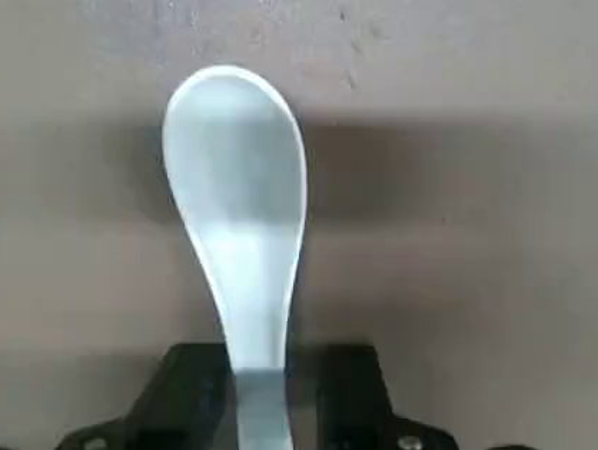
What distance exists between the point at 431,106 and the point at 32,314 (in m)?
0.131

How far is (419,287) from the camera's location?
161 mm

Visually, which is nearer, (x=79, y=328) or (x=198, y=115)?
(x=198, y=115)

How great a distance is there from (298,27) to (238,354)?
9.2cm

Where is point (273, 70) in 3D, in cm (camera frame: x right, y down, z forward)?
(-0.7, -4.1, 14.7)

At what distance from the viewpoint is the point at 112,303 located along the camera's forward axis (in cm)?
16.5

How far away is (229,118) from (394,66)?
4.6cm

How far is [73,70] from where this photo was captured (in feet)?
0.487

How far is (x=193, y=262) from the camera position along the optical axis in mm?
161

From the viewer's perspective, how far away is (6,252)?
162 millimetres

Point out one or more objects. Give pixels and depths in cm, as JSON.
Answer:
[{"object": "spoon", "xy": [239, 222], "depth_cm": 15.3}]

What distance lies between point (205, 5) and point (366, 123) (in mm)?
53

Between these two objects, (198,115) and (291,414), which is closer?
(198,115)

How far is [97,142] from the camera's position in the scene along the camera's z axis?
153mm

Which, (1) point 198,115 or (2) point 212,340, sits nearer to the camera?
(1) point 198,115

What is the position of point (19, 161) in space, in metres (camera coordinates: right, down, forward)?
(-0.078, -0.018, 0.155)

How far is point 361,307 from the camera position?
16.3cm

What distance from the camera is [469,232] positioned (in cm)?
15.6
